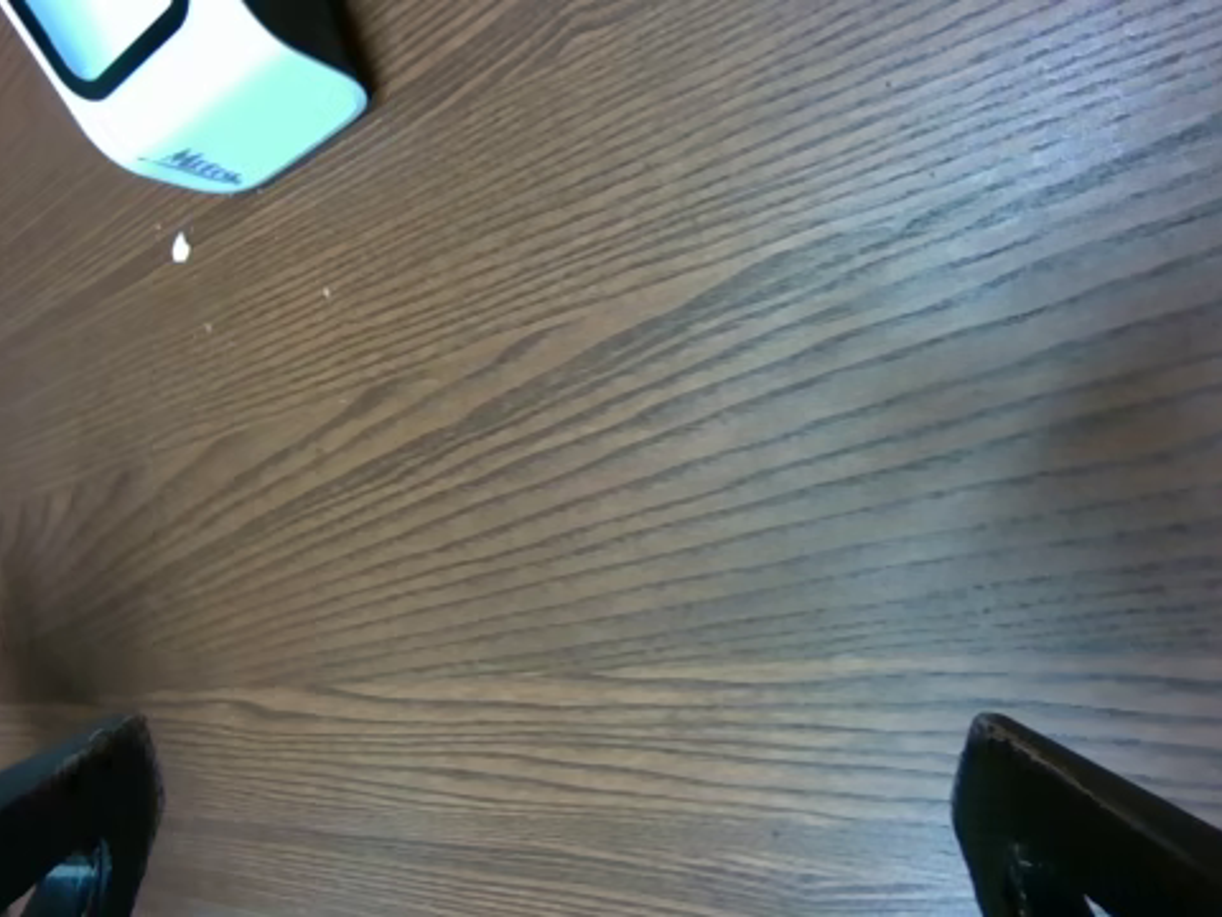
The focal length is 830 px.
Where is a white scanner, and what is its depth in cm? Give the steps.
Position in the image: (207, 85)
Opposite edges: (64, 96), (367, 96)
Size in the image = 367 - 64 = 303 px
Physical size ≈ 10.1 cm
Depth = focal length * physical size / size in the image = 830 * 10.1 / 303 = 27.7 cm
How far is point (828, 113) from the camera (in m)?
0.220
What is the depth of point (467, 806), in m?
0.339
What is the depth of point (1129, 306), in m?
0.194
